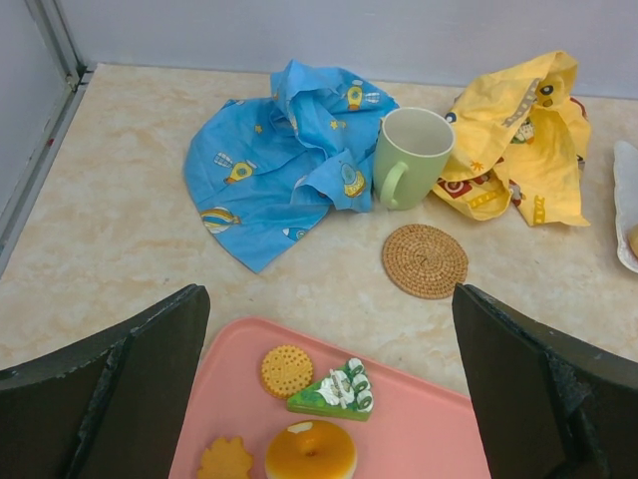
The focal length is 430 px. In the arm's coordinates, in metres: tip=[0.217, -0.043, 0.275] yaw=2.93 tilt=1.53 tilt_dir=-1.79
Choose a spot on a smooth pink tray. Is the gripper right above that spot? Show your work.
Smooth pink tray: pixel (419, 440)
Going straight down, the gripper lands at: (298, 444)
Error right in the picture: about 0.107 m
Error up in the picture: about 0.014 m
Picture right, in the arm's axes = (cos(yaw), sin(yaw)) = (cos(2.93), sin(2.93)) = (-0.978, 0.210)
Picture up, in the arm's axes = (-sin(yaw), cos(yaw)) = (-0.210, -0.978)
Move = error right * picture right + error up * picture up = 0.107 * (-0.978, 0.210) + 0.014 * (-0.210, -0.978) = (-0.108, 0.009) m
New position = tip + move = (0.217, -0.043) + (-0.108, 0.009) = (0.109, -0.034) m
Length of the move = sqrt((-0.108)^2 + 0.009^2) = 0.108 m
Lined up (within 0.02 m)? 0.108 >= 0.02, so no
